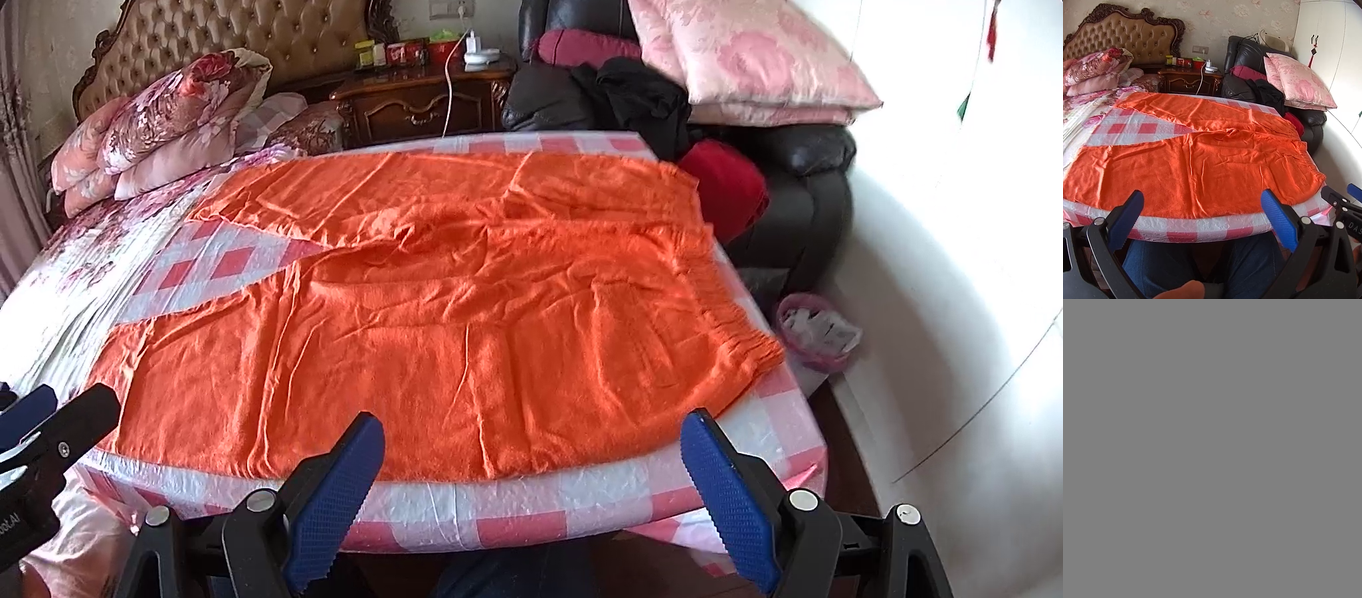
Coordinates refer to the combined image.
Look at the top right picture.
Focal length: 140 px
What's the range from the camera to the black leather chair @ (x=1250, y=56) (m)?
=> It's 1.064m away.
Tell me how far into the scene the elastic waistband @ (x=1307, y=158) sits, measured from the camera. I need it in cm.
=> Depth: 43.2cm.
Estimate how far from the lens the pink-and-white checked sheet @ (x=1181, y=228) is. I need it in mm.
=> 234mm.
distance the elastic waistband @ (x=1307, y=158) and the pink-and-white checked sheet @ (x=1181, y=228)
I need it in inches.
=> My estimate is 18.2in.
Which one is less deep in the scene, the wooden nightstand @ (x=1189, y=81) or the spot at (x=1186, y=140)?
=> The spot at (x=1186, y=140) is closer to the camera.
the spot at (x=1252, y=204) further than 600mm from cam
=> no
